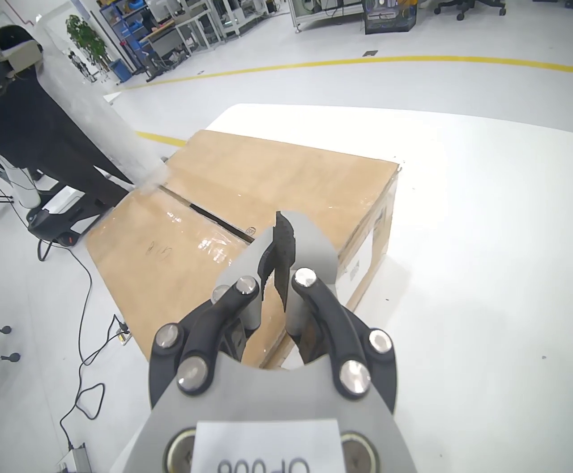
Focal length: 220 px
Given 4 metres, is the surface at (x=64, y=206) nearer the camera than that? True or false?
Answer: true
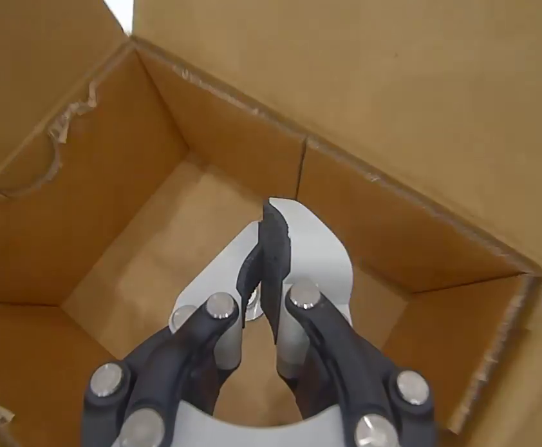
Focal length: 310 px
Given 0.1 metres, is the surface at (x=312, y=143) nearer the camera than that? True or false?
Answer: false
